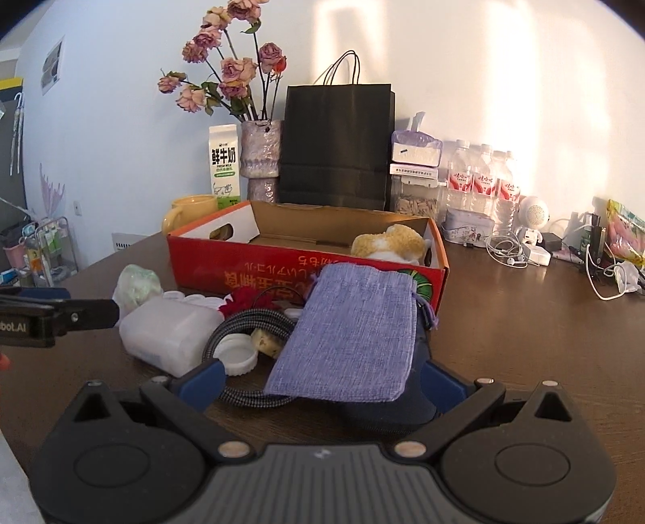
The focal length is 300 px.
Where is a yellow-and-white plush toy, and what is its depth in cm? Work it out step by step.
Position in the image: (389, 242)
Edge pixels: (355, 237), (427, 246)
Size in pixels = √((427 − 355)² + (246 − 237)²) = 73 px
Actual size ≈ 9.8 cm
Depth = focal length × actual size / size in pixels = 300 × 9.8 / 73 = 40.3 cm
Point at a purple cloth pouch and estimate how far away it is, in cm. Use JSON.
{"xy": [355, 339], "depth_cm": 21.5}
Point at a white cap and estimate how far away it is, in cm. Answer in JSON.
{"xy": [238, 359], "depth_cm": 22.8}
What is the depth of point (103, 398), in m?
0.06
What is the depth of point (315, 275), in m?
0.30
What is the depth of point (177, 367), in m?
0.21
